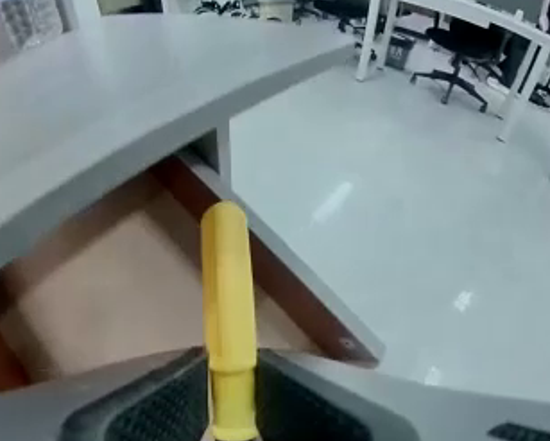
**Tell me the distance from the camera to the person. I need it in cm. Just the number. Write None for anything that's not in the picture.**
None

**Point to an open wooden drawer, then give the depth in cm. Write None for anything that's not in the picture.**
column 79, row 298, 15.3 centimeters

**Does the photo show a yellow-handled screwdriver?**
Yep.

